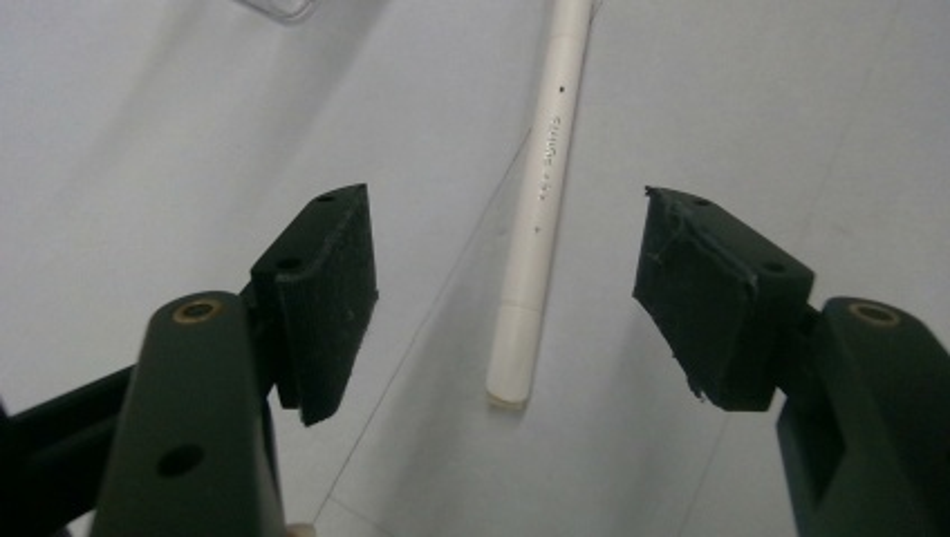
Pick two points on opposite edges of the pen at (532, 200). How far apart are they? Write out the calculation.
True size ≈ 1.2 cm
Edges: (518, 198), (557, 205)
Size in the image = √((557 - 518)² + (205 - 198)²) = 40 px
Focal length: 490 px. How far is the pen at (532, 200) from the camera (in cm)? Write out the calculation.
Depth = focal length × true size / size in the image = 490 × 1.2 / 40 = 14.7 cm
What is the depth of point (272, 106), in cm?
17.1
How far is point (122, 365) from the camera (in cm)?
15.3
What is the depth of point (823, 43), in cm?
16.6
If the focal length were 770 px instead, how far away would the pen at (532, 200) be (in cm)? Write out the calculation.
Depth = focal length × true size / size in the image = 770 × 1.2 / 40 = 23.1 cm
